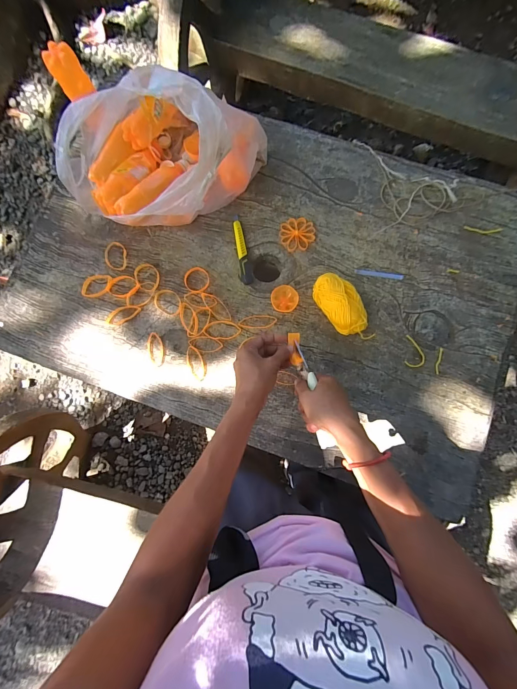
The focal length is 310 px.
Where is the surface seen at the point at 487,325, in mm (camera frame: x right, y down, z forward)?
(407, -34, 554)

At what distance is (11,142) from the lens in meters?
1.452

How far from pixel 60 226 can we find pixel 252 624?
27.76 inches

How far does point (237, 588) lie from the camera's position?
0.230 metres

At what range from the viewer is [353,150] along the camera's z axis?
60.8cm

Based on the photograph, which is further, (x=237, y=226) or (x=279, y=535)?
(x=237, y=226)

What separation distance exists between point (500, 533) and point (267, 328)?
1.326 m

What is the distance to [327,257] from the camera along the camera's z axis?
0.584m

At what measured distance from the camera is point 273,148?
24.23 inches

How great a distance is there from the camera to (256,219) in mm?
598

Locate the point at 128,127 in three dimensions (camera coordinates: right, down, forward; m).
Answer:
(-0.232, -0.387, 0.556)

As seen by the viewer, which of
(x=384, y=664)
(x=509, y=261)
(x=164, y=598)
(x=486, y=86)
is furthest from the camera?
(x=486, y=86)

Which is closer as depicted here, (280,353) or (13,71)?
(280,353)

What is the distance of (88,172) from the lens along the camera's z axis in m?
0.582

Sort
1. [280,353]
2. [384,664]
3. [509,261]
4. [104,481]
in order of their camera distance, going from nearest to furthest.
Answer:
1. [384,664]
2. [280,353]
3. [509,261]
4. [104,481]

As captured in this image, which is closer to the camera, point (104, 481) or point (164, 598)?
point (164, 598)

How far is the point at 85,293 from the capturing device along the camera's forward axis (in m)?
0.594

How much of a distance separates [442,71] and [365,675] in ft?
4.215

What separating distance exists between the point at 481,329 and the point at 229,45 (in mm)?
1021

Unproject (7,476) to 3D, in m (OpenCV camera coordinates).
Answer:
(-0.688, 0.361, 0.854)

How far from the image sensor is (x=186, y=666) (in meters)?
0.172

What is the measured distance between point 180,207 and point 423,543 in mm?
563

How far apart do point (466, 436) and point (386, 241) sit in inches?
14.64
